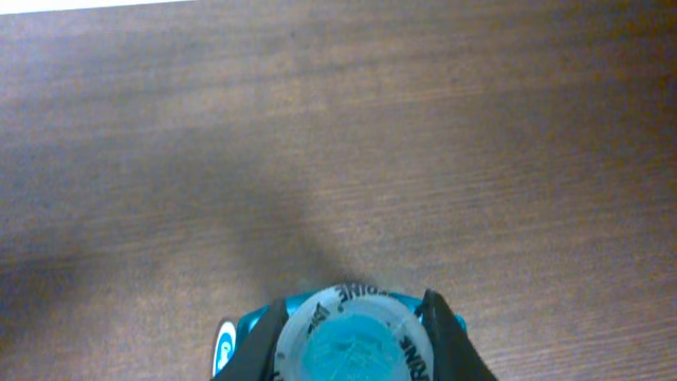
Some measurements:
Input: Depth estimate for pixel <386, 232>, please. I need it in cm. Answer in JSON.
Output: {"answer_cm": 26}
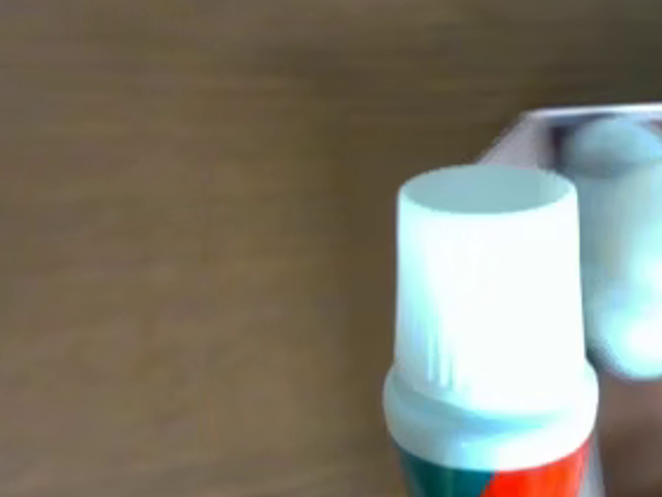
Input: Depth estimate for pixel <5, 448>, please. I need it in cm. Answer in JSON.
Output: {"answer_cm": 29}
